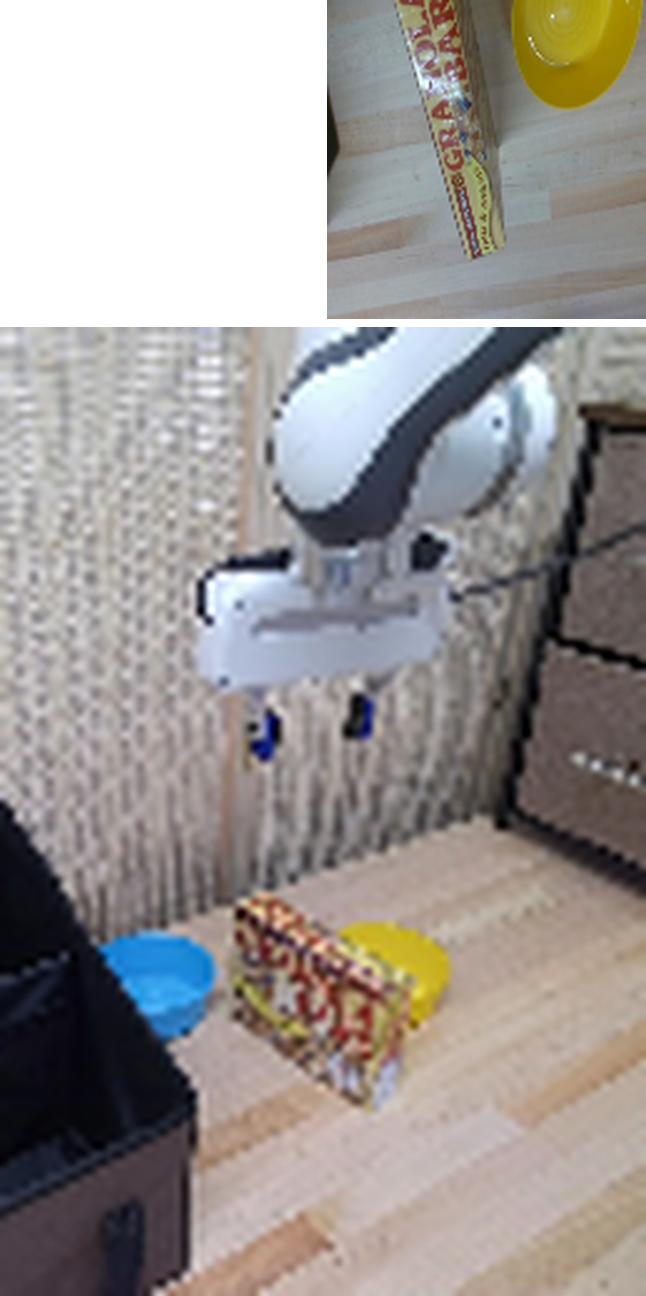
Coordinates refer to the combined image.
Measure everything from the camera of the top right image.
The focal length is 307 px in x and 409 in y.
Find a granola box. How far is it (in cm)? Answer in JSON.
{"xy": [457, 118], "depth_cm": 18.6}
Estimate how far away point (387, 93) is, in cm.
32.6
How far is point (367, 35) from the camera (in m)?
0.307
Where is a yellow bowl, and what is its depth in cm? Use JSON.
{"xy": [577, 48], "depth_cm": 31.5}
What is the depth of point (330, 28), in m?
0.305
